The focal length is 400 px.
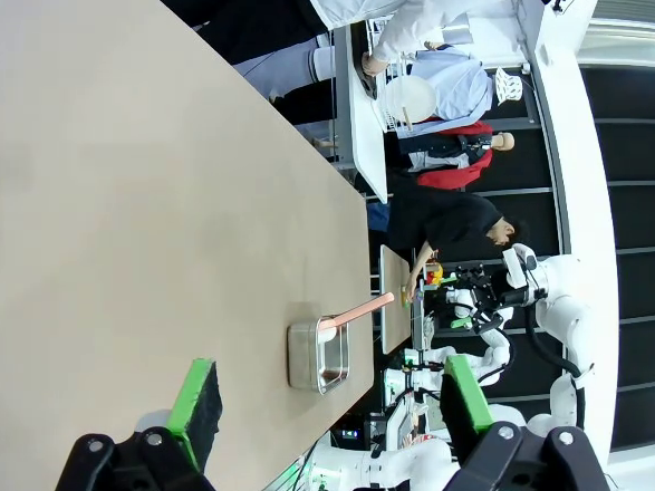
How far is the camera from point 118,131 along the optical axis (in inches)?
12.65

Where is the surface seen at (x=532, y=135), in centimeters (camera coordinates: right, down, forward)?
(257.4, -138.9, 452.6)

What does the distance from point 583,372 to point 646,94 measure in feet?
16.989

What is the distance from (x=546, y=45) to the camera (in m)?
4.177

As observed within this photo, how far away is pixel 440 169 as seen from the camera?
3.133m

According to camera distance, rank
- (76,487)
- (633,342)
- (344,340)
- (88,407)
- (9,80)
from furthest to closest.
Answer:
(633,342) > (344,340) > (88,407) > (9,80) > (76,487)

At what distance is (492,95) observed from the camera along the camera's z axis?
2.266 m

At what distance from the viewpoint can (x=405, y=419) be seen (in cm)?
239.8

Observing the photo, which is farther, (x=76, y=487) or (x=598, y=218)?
(x=598, y=218)

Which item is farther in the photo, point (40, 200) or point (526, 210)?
point (526, 210)

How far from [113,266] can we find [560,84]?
535.8cm

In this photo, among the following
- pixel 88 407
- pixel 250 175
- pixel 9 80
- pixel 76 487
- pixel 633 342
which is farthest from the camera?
pixel 633 342

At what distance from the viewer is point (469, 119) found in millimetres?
2319

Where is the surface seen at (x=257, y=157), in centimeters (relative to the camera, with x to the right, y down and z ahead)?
(-10.4, -12.9, 58.4)

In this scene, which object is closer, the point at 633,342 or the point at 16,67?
the point at 16,67

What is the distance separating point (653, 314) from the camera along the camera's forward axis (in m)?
3.527

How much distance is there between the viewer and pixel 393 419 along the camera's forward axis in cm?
209.2

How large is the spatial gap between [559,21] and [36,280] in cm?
518.2

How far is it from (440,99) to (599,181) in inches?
118.41

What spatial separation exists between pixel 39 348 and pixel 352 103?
1215mm

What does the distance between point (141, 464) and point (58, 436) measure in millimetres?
214

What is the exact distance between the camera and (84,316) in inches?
10.76

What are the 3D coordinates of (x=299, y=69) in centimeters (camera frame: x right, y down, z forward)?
(-23.3, -148.2, 320.2)
